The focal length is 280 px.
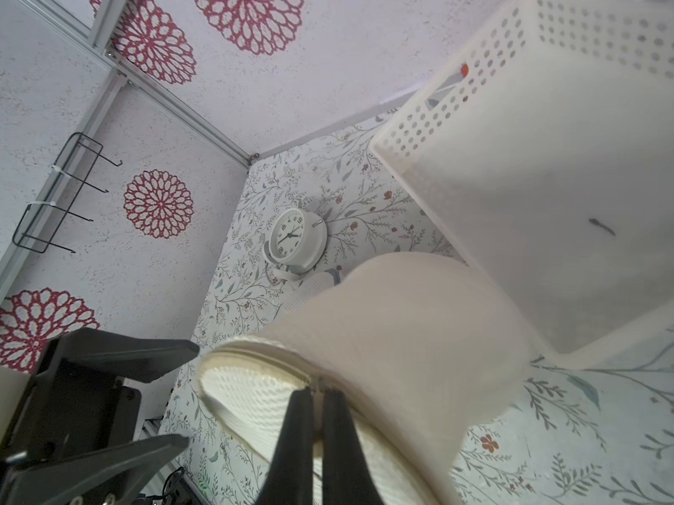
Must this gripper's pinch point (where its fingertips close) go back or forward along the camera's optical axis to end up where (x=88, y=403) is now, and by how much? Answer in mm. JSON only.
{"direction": "forward", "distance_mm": 86}

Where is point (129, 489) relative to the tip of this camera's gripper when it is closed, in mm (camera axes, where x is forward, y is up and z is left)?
(67, -84, 119)

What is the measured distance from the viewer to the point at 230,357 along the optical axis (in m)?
0.125

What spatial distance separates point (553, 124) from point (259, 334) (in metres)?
0.414

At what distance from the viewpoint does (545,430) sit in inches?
10.70

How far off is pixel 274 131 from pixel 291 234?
0.375 meters

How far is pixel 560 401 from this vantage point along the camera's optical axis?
273 mm

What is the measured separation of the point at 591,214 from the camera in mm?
305

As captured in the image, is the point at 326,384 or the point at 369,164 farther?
the point at 369,164

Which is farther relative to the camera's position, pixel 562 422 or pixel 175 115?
pixel 175 115

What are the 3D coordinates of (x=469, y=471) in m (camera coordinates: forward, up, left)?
(0.293, -0.202, -0.129)

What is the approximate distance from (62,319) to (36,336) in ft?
0.161

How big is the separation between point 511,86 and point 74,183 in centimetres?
82.8

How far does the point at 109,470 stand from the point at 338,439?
15.9cm

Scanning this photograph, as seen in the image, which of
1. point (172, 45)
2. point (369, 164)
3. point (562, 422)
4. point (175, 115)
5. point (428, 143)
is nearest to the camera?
point (562, 422)

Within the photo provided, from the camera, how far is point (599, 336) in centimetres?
27.1

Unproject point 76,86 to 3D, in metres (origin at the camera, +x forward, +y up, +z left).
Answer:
(0.580, 0.345, 0.581)

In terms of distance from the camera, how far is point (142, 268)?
689 mm

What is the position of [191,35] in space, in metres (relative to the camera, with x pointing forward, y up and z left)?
(0.551, 0.416, 0.301)

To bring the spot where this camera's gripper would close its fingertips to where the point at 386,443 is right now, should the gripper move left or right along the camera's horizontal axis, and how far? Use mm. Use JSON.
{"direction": "right", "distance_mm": 23}

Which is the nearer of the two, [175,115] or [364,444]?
[364,444]

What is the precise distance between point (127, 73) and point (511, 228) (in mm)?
858

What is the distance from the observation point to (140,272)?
2.254 ft

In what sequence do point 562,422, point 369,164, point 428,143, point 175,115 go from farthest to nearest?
point 175,115 → point 369,164 → point 428,143 → point 562,422

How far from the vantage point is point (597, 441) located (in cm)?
25.2

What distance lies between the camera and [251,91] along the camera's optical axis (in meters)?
0.656

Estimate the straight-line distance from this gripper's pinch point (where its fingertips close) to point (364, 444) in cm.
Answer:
2.2
